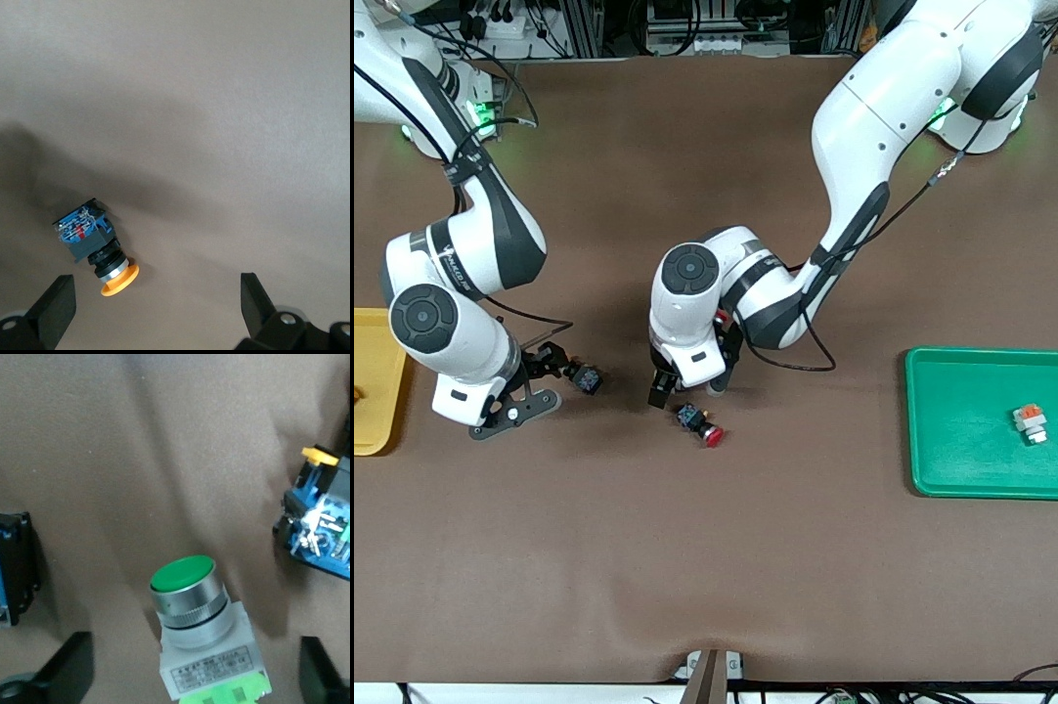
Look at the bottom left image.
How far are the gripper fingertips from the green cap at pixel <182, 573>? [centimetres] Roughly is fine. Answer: 5 cm
